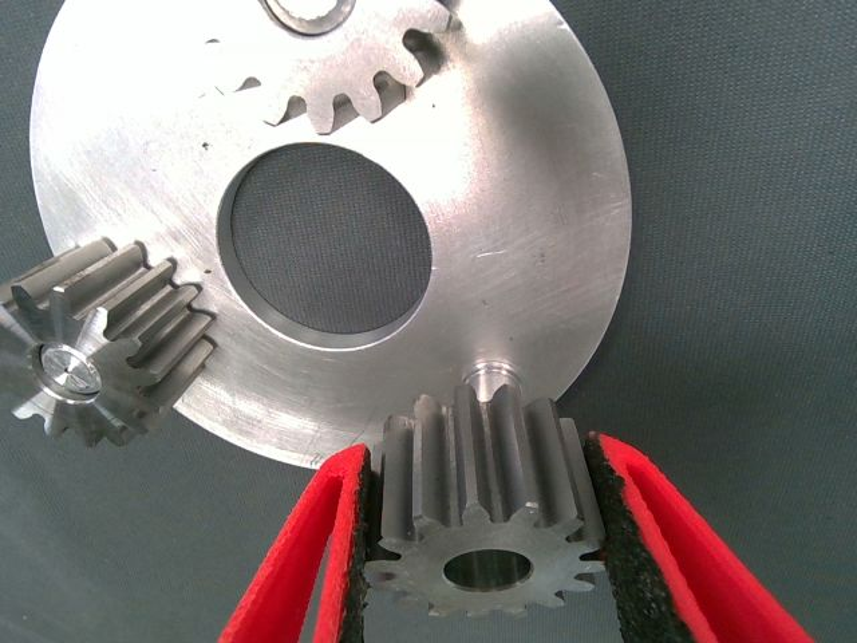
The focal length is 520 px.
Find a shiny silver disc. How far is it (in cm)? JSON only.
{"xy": [504, 146], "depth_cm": 10.1}
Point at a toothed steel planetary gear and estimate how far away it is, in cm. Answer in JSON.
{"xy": [102, 342], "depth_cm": 9.8}
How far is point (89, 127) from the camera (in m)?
0.103
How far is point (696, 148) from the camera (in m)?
0.102
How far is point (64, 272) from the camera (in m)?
0.100
